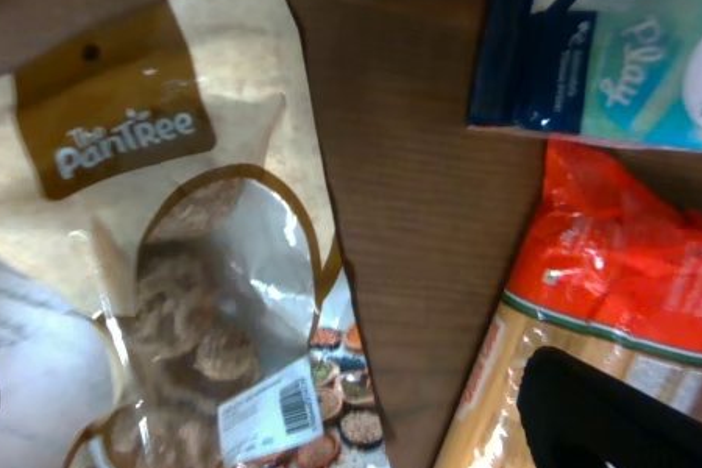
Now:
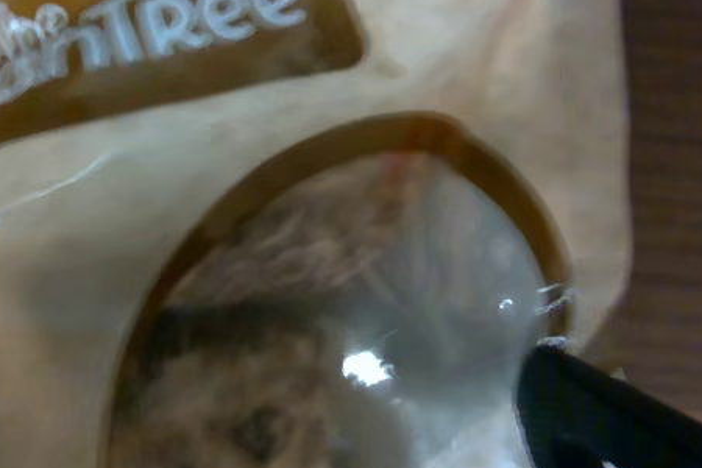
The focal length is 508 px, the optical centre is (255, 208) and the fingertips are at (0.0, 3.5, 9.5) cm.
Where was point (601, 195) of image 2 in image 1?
[317, 189]
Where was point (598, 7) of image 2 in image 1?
[306, 118]
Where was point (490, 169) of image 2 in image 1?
[271, 181]
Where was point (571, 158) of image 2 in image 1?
[303, 175]
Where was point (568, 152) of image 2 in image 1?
[302, 173]
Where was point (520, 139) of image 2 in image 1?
[282, 169]
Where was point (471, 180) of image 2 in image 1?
[264, 185]
